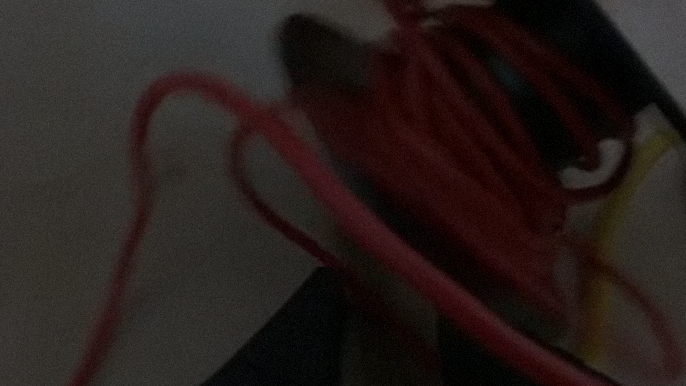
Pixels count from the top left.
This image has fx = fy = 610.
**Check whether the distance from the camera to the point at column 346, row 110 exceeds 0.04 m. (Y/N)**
Y

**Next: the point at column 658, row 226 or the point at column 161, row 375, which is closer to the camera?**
point at column 161, row 375

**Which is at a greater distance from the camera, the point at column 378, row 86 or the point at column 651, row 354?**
point at column 651, row 354

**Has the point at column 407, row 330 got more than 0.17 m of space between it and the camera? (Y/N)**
N

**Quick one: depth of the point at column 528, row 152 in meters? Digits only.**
0.086

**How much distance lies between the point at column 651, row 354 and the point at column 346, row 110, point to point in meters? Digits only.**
0.076

